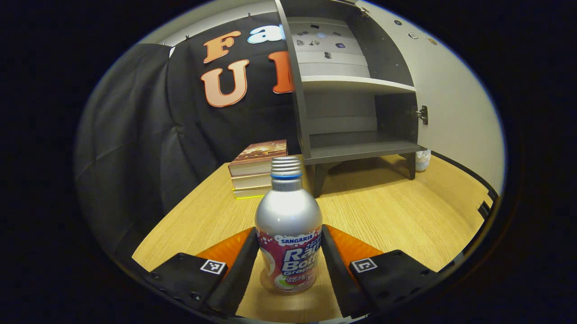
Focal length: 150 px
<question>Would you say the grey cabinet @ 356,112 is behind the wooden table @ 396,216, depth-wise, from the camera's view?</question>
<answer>yes</answer>
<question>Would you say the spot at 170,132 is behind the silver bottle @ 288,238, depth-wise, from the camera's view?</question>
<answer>yes</answer>
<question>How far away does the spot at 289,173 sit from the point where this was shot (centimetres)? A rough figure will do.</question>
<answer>11cm</answer>
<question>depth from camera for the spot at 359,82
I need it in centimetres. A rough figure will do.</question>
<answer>26cm</answer>
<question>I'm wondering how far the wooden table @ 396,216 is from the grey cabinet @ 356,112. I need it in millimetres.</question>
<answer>482mm</answer>
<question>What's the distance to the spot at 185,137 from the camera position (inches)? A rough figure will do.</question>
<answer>31in</answer>
